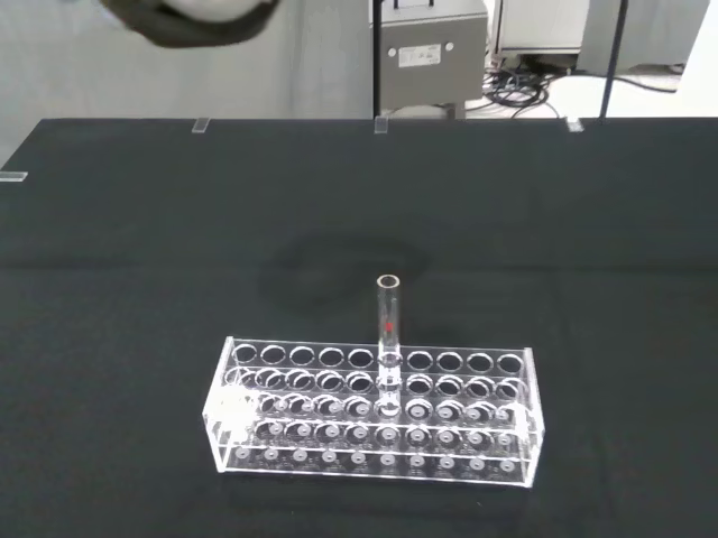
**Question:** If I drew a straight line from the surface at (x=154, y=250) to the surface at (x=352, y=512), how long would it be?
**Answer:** 0.392 m

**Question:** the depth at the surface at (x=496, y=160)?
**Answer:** 0.900 m

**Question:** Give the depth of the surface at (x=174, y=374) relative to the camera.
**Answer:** 0.633 m

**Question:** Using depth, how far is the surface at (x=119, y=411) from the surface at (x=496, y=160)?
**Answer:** 0.557 m

